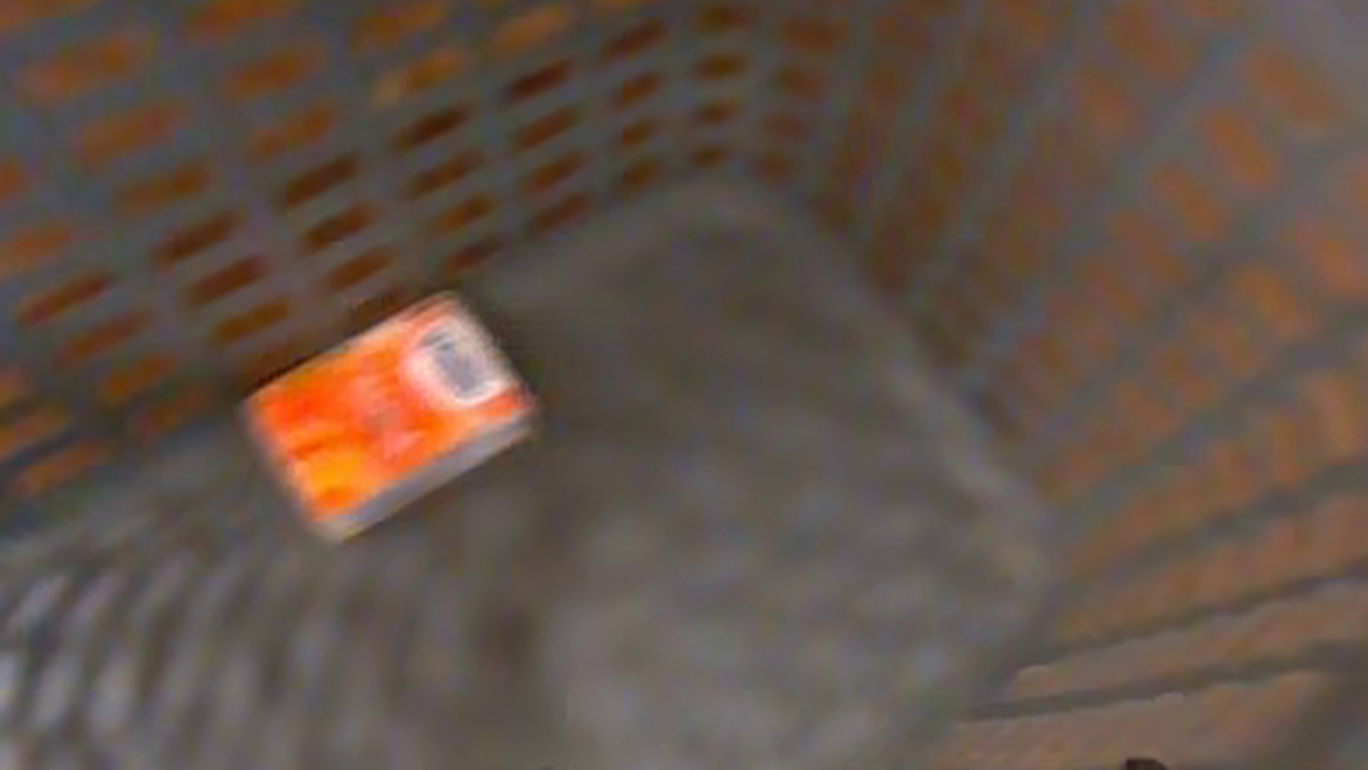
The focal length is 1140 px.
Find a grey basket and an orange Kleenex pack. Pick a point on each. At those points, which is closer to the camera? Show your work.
Grey basket: pixel (1208, 456), depth ≈ 33.6 cm
Orange Kleenex pack: pixel (407, 404), depth ≈ 38.1 cm
Comparison: 33.6 < 38.1
Answer: grey basket
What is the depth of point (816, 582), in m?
0.402
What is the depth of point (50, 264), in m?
0.288
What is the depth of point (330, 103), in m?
0.305
